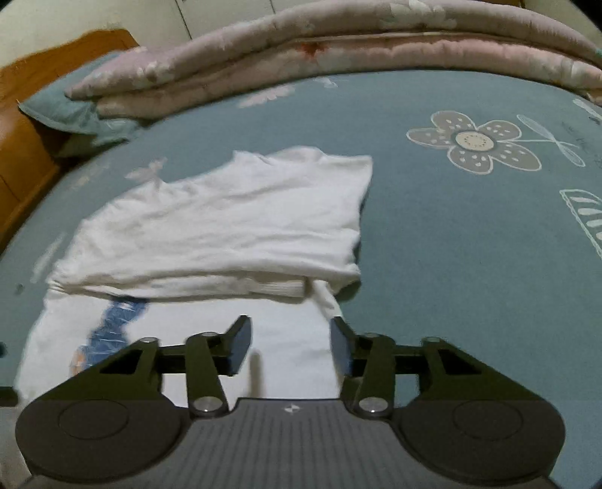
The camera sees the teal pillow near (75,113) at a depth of 66.9 cm.
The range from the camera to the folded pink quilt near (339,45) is 51.1 cm.
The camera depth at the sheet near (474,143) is 26.7 cm.
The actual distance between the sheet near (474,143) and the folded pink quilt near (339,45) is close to 45.0 cm.
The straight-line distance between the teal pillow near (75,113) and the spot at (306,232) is 103.7 cm.
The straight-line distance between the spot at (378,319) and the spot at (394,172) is 16.7 cm.
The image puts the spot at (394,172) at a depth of 26.4 cm.
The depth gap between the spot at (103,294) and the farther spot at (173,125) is 37.3 cm.
